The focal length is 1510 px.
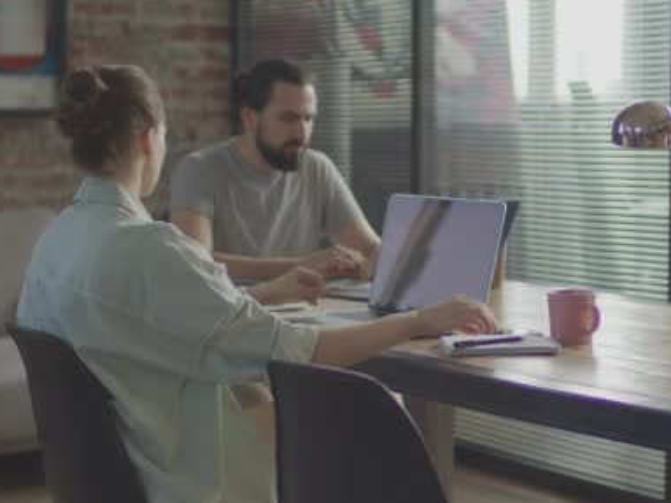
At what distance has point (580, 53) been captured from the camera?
4619 millimetres

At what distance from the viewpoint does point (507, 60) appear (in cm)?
488

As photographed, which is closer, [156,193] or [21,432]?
[21,432]

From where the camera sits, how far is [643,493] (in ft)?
14.6

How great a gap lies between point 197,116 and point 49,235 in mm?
3549

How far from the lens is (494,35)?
4.93 metres

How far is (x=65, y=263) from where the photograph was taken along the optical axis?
253cm

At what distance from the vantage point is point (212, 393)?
2528 millimetres

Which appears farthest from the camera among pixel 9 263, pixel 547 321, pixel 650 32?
pixel 9 263

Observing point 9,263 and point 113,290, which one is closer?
point 113,290

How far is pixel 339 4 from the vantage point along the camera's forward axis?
5.66m

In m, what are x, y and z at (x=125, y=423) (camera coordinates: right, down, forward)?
(-0.35, 0.29, 2.54)

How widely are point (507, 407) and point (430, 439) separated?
1.02 m

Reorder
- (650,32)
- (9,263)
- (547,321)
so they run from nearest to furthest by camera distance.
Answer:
(547,321), (650,32), (9,263)

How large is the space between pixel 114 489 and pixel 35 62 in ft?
11.6

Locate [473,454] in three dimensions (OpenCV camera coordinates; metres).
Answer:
(0.46, 0.68, 5.06)

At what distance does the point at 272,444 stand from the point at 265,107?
6.15 ft

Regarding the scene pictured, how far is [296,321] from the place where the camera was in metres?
3.15

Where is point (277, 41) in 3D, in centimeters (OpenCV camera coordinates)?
(-23, -83, 602)

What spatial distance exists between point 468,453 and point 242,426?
8.26ft

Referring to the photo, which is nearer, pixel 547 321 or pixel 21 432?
pixel 547 321

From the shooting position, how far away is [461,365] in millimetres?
2600

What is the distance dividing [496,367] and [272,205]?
204 centimetres
